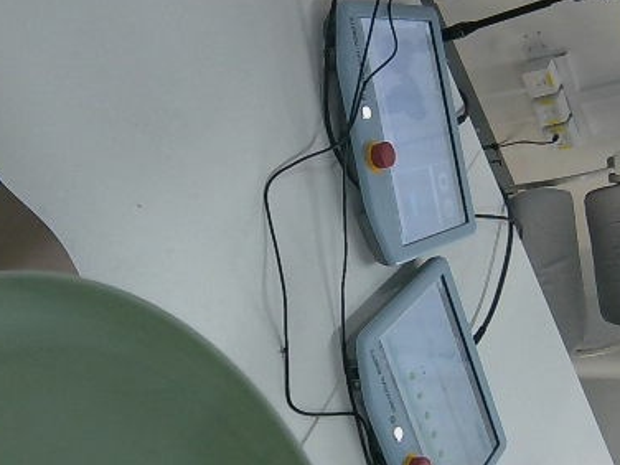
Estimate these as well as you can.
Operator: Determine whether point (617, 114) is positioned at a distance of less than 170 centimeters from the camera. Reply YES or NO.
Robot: NO
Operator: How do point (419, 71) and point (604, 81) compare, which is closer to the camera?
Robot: point (419, 71)
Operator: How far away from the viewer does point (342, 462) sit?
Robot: 81.2 centimeters
